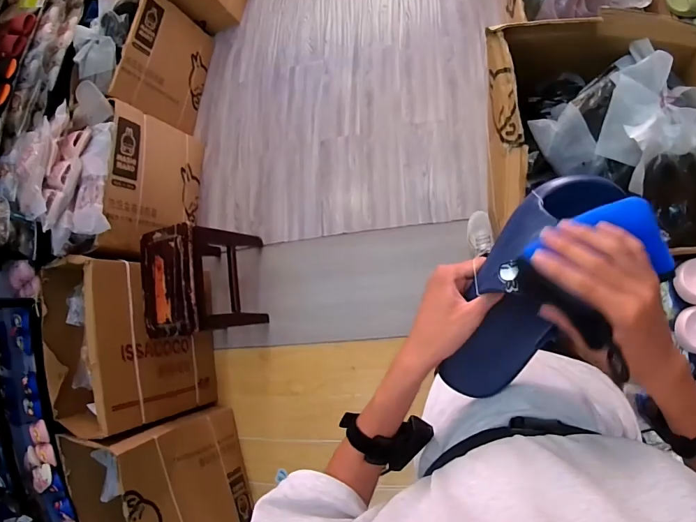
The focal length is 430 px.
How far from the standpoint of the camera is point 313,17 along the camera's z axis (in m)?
1.916

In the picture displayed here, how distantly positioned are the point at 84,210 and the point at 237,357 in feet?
2.965

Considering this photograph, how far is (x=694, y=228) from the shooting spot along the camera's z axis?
2.306 ft

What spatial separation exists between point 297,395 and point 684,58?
1.743 metres

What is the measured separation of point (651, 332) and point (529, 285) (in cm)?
11.7

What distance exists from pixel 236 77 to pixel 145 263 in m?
1.084

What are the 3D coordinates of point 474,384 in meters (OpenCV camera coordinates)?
(0.137, 0.139, 0.449)

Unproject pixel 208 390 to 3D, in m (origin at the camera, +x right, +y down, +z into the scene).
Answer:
(-0.634, 0.530, 1.738)

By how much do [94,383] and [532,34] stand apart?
159.5cm

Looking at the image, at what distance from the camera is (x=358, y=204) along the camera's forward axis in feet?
5.516

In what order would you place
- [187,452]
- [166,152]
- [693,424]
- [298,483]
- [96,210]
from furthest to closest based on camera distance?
1. [166,152]
2. [187,452]
3. [96,210]
4. [298,483]
5. [693,424]

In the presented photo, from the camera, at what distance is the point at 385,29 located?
1.769 meters

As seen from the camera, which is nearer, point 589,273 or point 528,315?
point 589,273

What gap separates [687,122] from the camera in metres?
0.651

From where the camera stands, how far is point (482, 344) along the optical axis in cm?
42.4

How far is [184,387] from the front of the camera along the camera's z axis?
5.336ft

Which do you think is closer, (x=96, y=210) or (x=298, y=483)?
(x=298, y=483)

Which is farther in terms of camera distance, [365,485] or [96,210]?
[96,210]

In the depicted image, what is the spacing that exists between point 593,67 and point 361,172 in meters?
0.996

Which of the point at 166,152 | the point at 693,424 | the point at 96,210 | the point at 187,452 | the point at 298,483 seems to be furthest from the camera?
the point at 166,152

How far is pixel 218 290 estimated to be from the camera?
1865mm

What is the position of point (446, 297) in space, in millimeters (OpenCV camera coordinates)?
(100, 37, 424)

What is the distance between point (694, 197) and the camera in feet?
2.229
